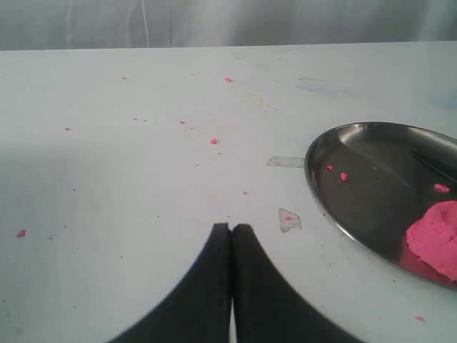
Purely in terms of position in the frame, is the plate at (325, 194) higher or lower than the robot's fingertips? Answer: Higher.
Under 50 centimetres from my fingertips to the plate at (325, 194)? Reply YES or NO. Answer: YES.
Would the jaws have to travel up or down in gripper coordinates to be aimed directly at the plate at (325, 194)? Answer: Down.
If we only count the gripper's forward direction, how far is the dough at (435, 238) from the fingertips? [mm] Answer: ~161 millimetres.
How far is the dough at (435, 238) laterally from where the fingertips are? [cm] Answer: Right by 17.7 centimetres.
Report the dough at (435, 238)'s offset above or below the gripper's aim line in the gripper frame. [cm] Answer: Down by 10.2 centimetres.
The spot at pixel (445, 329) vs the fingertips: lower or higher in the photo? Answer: Lower.
